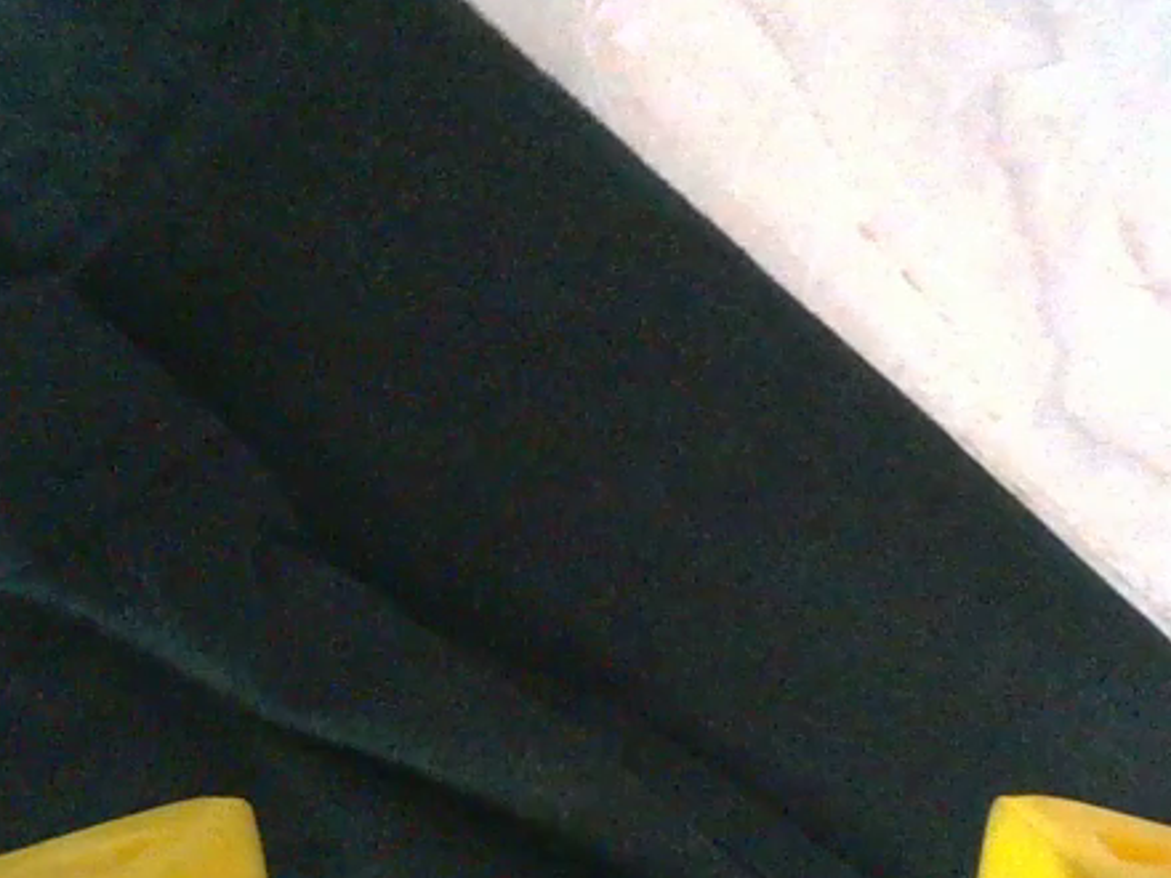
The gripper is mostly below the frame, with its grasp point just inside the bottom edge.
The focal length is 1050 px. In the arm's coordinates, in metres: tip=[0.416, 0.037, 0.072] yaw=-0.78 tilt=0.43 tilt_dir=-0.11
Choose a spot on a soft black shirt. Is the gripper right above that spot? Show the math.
Soft black shirt: at (440, 480)
Where the gripper would land: (481, 644)
Error right in the image ≈ -0.006 m
Error up in the image ≈ 0.024 m
Image right, in the arm's axes = (cos(yaw), sin(yaw)) = (cos(-0.78), sin(-0.78)) = (0.711, -0.703)
Image up, in the arm's axes = (-sin(yaw), cos(yaw)) = (0.703, 0.711)
Move = error right × image right + error up × image up = -0.006 × (0.711, -0.703) + 0.024 × (0.703, 0.711) = (0.013, 0.021) m
New position = tip + move = (0.416, 0.037) + (0.013, 0.021) = (0.429, 0.058) m
Distance to move = √(0.013² + 0.021²) = 0.025 m
Lined up (within 0.02 m)? 0.025 ≥ 0.02, so no
